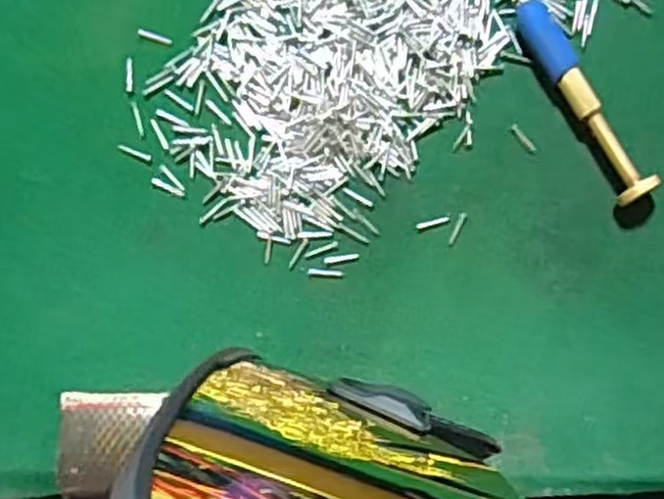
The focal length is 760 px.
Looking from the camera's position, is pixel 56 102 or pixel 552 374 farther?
pixel 56 102

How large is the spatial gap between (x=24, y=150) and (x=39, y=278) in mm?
45

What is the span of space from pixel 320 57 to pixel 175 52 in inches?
2.00

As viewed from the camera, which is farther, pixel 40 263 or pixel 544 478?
pixel 40 263

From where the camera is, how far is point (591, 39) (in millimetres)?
275

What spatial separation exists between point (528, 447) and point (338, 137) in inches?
5.02

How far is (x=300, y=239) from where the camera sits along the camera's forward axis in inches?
10.79

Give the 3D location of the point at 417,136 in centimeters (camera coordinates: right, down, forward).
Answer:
(3.1, -3.9, 27.5)

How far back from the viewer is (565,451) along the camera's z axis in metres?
0.254

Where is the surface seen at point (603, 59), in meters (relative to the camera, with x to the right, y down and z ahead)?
(0.099, -0.069, 0.275)

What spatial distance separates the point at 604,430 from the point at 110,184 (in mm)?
195

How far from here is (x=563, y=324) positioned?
0.862ft

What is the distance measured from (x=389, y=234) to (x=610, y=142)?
0.084m

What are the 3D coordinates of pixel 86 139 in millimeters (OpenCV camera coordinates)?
(-84, -37, 287)

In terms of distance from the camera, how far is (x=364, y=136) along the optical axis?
27.5 centimetres

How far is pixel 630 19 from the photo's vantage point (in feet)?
0.905

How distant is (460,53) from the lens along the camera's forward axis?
27.7 centimetres

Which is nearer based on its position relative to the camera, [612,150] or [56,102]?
[612,150]

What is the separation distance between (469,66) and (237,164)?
0.089 metres

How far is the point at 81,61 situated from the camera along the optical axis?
0.290 meters

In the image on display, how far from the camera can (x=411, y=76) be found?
0.908ft
